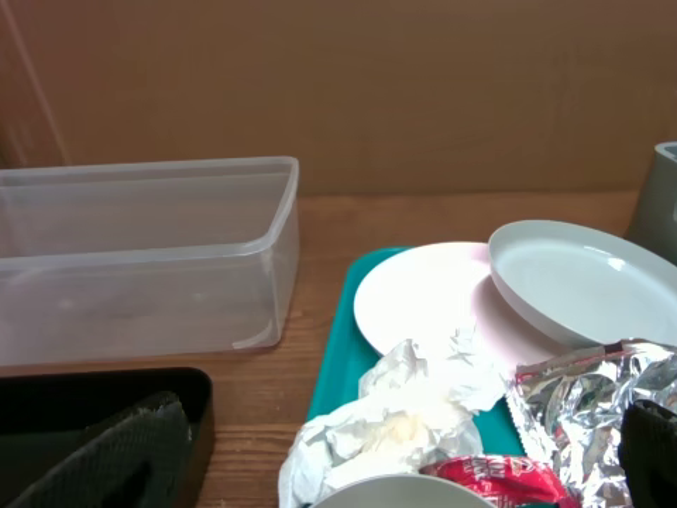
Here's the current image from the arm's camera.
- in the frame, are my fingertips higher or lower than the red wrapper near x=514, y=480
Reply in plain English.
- In the frame, the fingertips appear higher than the red wrapper near x=514, y=480.
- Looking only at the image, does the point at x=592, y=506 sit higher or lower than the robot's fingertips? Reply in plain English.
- In the image, the point at x=592, y=506 appears lower than the robot's fingertips.
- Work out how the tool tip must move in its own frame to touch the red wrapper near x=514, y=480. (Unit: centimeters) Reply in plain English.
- You'd move 5.7 cm right, 13.7 cm down and 9.1 cm forward.
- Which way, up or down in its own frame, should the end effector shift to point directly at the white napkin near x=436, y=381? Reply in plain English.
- It's down in the gripper's frame.
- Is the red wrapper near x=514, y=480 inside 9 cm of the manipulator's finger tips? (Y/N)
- N.
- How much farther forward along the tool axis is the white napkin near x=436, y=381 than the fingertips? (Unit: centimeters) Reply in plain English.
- Estimated 12.1 cm.
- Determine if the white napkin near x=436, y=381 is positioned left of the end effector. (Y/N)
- N.
